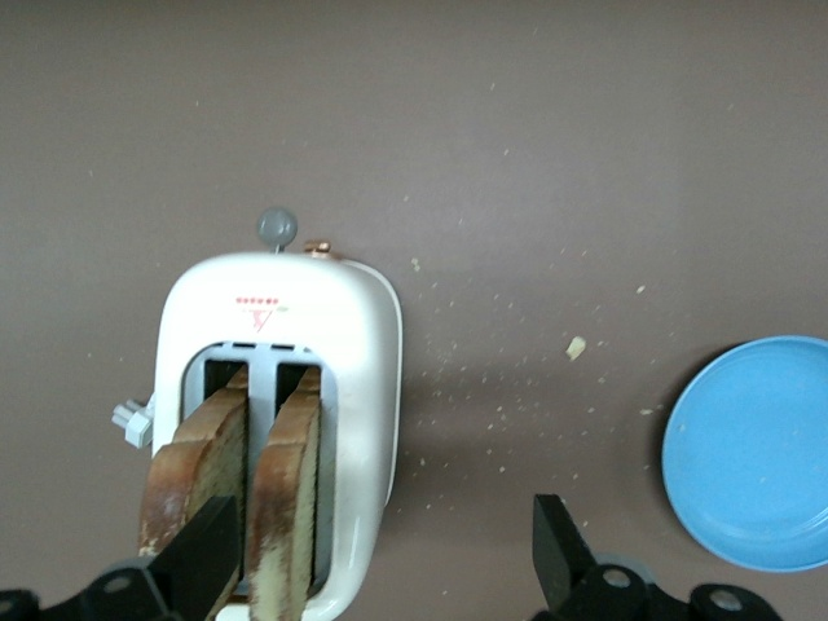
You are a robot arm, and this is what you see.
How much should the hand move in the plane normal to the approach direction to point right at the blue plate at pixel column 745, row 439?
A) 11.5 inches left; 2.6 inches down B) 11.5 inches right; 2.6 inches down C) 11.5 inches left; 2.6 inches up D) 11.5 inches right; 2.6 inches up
B
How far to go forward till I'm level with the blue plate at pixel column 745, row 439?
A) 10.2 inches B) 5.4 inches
A
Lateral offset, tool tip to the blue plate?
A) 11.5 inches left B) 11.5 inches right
B
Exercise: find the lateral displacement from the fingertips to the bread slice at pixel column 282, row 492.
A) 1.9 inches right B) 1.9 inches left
B
